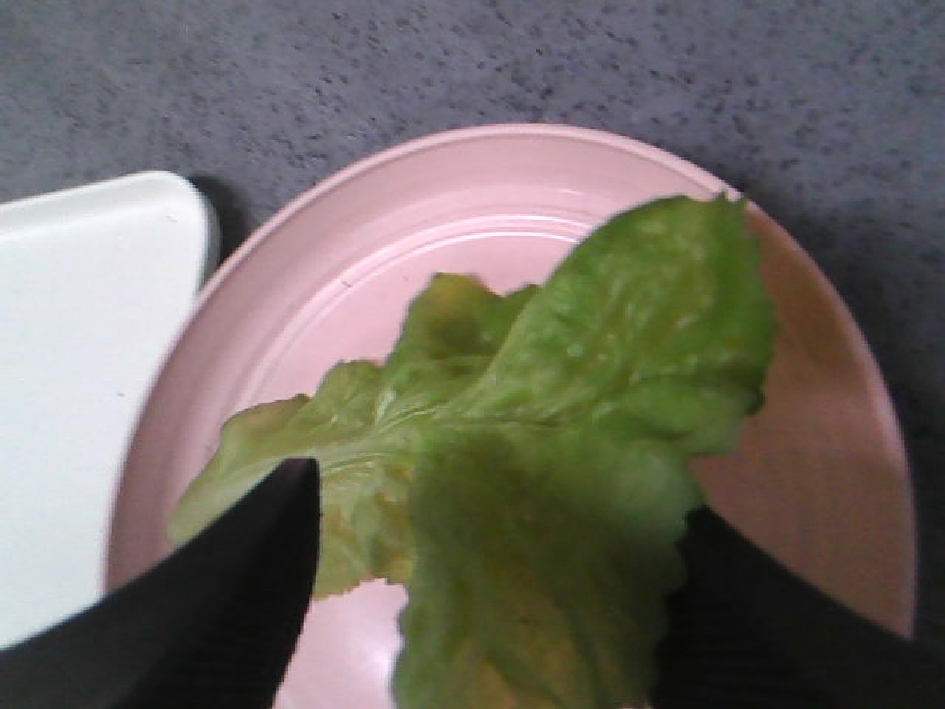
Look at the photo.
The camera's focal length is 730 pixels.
Wrist-cam up/down from the tool axis toward the small round pink plate: Up
the small round pink plate depth (from camera): 20.0 cm
